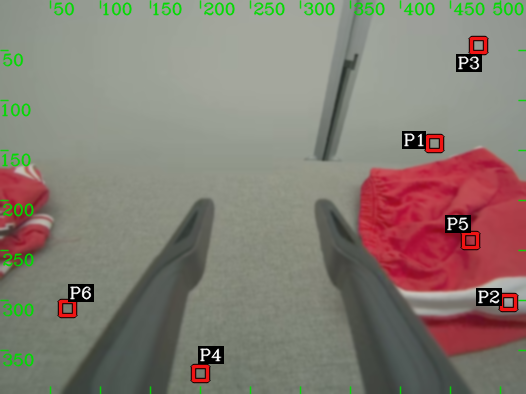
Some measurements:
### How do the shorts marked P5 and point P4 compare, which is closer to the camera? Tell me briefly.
Point P4.

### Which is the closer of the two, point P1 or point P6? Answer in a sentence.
It looks like point P6 is nearer.

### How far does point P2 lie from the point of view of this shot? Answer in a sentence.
It's 176 mm away.

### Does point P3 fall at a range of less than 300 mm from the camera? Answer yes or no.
no

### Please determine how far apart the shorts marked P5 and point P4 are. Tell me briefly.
roughly 220 mm

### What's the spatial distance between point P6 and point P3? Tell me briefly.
Estimated: 898 mm.

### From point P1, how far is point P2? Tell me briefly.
694 mm

